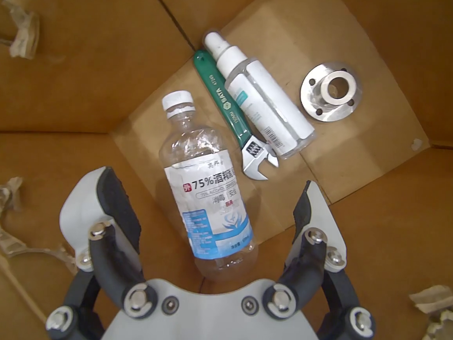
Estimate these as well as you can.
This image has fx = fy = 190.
In which direction, left or right, would the round metal flange need to slide to be horizontally centred in this wrist-camera image?
left
In camera-relative terms, what left/right, up/down and forward/back movement carries the round metal flange at <330, 92> to the position of the green-handled wrench at <224, 100>? No need to be exact.
left 105 mm, down 4 mm and forward 15 mm
How must the white spray bottle at <265, 102> translate in the camera frame (left/right, up/down, forward/back) to arrive where the round metal flange at <330, 92> is? No need to be exact.
right 71 mm, up 18 mm and forward 17 mm
